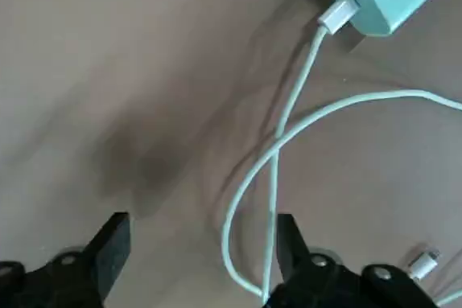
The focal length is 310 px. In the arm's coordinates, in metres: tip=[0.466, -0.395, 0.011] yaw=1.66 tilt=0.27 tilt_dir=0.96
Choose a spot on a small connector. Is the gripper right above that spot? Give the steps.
Small connector: at (422, 261)
Where the gripper would land: (200, 206)
Gap right in the picture ≈ 0.155 m
Gap up in the picture ≈ -0.064 m
Picture right, in the arm's axes = (cos(yaw), sin(yaw)) = (cos(1.66), sin(1.66)) = (-0.089, 0.996)
Picture up, in the arm's axes = (-sin(yaw), cos(yaw)) = (-0.996, -0.089)
Move = gap right · picture right + gap up · picture up = 0.155 · (-0.089, 0.996) + (-0.064) · (-0.996, -0.089) = (0.050, 0.160) m
Goal = tip + move = (0.466, -0.395) + (0.050, 0.160) = (0.516, -0.235) m
Length of the move = √(0.050² + 0.160²) = 0.168 m
Lined up (within 0.02 m)? 0.168 ≥ 0.02, so no
